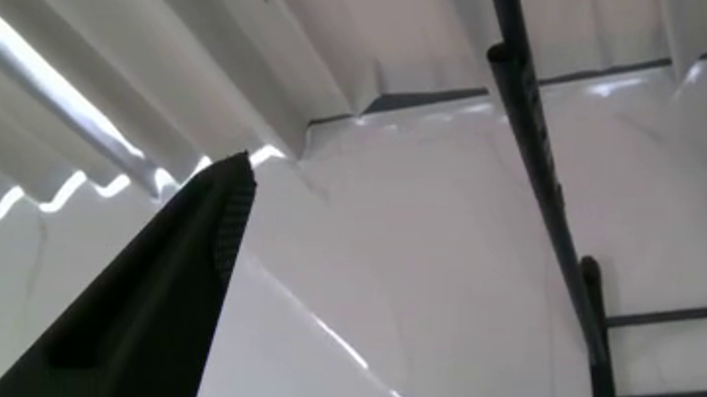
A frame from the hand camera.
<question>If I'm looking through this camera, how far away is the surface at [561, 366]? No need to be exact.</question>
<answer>1.1 m</answer>
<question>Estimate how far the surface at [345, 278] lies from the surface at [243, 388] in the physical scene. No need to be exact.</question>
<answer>0.3 m</answer>
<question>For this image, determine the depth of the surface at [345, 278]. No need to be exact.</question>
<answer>1.3 m</answer>
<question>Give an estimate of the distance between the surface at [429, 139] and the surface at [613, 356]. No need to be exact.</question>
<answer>0.6 m</answer>
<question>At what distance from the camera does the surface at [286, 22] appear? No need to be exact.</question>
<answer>1.4 m</answer>
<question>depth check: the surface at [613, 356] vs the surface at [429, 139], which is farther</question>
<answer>the surface at [429, 139]</answer>
